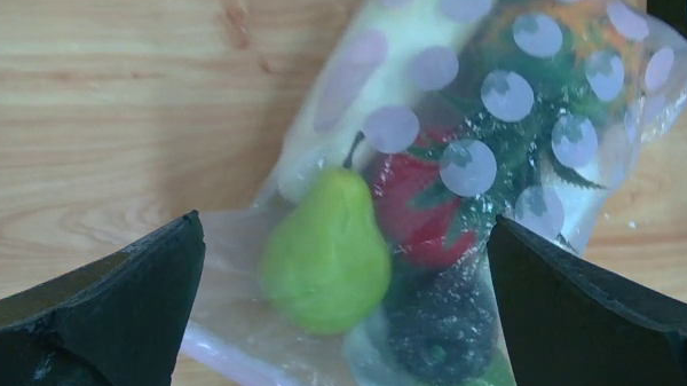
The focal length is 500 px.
side shift to align with the green pear at pixel <325, 265>: 1 centimetre to the left
side shift to align with the bag at pixel <500, 84>: 7 centimetres to the right
end effector approach distance the bag at pixel <500, 84>: 10 centimetres
axial distance tip to the green pear at pixel <325, 265>: 3 centimetres
